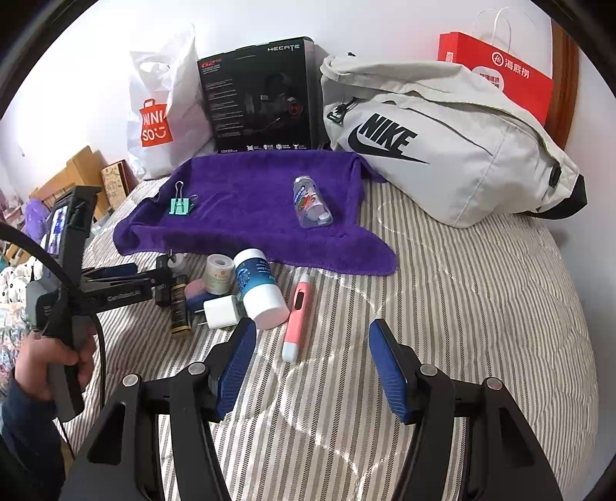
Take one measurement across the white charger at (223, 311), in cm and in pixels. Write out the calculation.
True size ≈ 2.7 cm
Opposite edges: (220, 297), (227, 327)
Size in pixels = √((227 - 220)² + (327 - 297)²) = 31 px
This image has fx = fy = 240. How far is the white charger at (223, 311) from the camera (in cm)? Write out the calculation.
Depth = focal length · true size / size in pixels = 240 · 2.7 / 31 = 20.9 cm
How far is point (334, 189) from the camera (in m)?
0.34
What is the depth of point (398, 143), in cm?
27.0
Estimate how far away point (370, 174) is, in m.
0.35
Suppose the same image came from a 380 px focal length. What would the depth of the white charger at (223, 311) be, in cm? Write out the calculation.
Depth = focal length · true size / size in pixels = 380 · 2.7 / 31 = 33.1 cm
